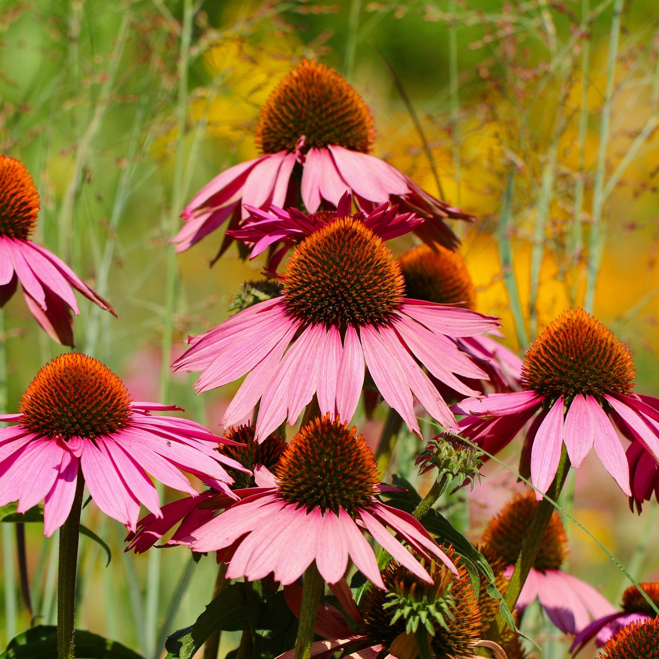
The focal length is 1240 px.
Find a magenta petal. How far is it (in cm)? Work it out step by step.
Location: (389, 376)
Edge pixels: (362, 326), (417, 434)
Apparent size = sqrt((417 - 362)^2 + (434 - 326)^2) = 121 px
Actual size ≈ 3.5 cm
Depth = focal length * actual size / apparent size = 1240 * 3.5 / 121 = 35.9 cm
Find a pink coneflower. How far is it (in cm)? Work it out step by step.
Location: (337, 337)
Edge pixels: (176, 360), (495, 318)
Apparent size = sqrt((495 - 176)^2 + (360 - 318)^2) = 322 px
Actual size ≈ 9.6 cm
Depth = focal length * actual size / apparent size = 1240 * 9.6 / 322 = 37.0 cm
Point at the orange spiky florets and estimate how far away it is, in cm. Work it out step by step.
Location: (343, 277)
Edge pixels: (282, 276), (401, 278)
Apparent size = sqrt((401 - 282)^2 + (278 - 276)^2) = 119 px
Actual size ≈ 3.6 cm
Depth = focal length * actual size / apparent size = 1240 * 3.6 / 119 = 37.5 cm
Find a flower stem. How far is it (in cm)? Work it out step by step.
Location: (530, 546)
Edge pixels: (492, 639), (566, 449)
Apparent size = sqrt((566 - 492)^2 + (639 - 449)^2) = 204 px
Actual size ≈ 6.1 cm
Depth = focal length * actual size / apparent size = 1240 * 6.1 / 204 = 37.1 cm
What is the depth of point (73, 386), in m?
0.355
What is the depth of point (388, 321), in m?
0.375
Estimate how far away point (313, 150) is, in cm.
45.4
